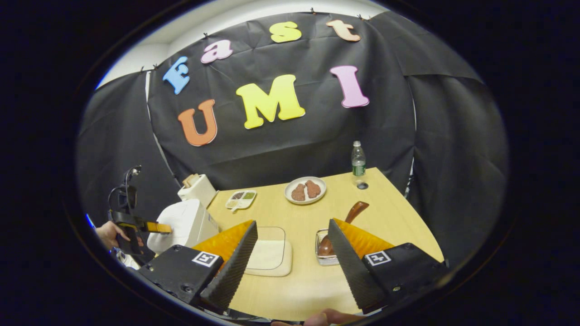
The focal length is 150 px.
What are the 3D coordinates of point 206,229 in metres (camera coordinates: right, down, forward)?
(-0.284, 0.240, 0.384)

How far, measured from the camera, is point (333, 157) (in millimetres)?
845

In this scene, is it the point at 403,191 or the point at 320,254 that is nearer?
the point at 320,254

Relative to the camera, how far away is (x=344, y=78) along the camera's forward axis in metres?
0.669

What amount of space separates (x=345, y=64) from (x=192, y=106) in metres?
1.017

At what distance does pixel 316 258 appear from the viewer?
33.6 cm

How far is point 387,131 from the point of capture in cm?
75.8

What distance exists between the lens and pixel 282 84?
731 mm

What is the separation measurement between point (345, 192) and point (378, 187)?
0.522ft

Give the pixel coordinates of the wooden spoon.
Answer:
[358,209]

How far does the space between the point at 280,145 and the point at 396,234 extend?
758 millimetres

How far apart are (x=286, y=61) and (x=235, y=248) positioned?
3.222ft

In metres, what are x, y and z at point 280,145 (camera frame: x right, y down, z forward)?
(-0.064, -0.136, 0.841)

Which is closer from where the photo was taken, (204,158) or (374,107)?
(374,107)

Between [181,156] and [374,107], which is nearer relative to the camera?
[374,107]

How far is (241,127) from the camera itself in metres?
0.815

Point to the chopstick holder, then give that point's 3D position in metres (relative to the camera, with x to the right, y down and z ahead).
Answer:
(322, 259), at (0.077, 0.261, 0.285)

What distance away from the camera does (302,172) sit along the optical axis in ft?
2.907

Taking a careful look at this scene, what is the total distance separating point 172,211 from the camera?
1.369ft
